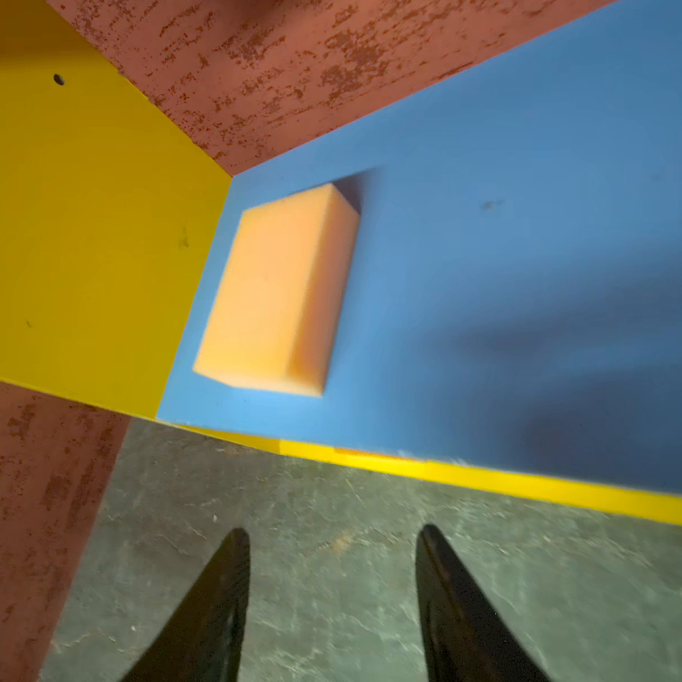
> From the gripper's point of view, is the yellow sponge at most 11 mm off center from its aim line?
Options: No | Yes
No
> On which side of the gripper does the blue board at [611, 299] appear in the picture, right or left?
Options: right | left
right
